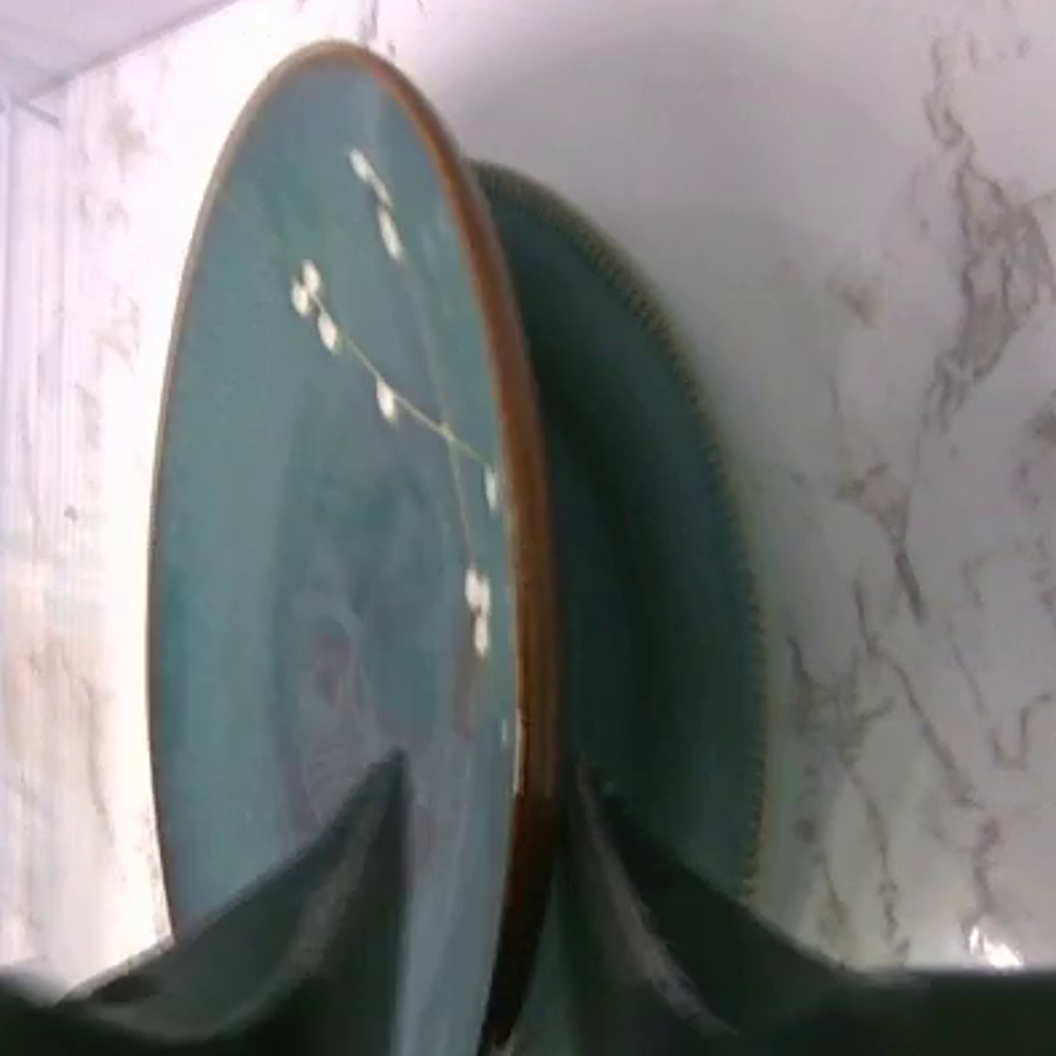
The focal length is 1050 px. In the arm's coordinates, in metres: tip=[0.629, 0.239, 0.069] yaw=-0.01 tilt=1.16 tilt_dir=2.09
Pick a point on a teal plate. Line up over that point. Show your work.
Teal plate: pixel (658, 605)
Going straight down, the gripper lands at: (699, 764)
Offset right in the picture: about 0.008 m, ignoring height (the point only appears left of the landing spot because of the viewpoint)
Offset up in the picture: about 0.026 m
Picture right, in the arm's axes = (cos(yaw), sin(yaw)) = (cos(-0.01), sin(-0.01)) = (1.000, -0.010)
Picture up, in the arm's axes = (-sin(yaw), cos(yaw)) = (0.010, 1.000)
Move = offset right * picture right + offset up * picture up = 0.008 * (1.000, -0.010) + 0.026 * (0.010, 1.000) = (0.008, 0.026) m
Target = tip + move = (0.629, 0.239) + (0.008, 0.026) = (0.637, 0.265) m
Length of the move = sqrt(0.008^2 + 0.026^2) = 0.027 m
Lined up already (within 0.02 m)? 0.027 >= 0.02, so no
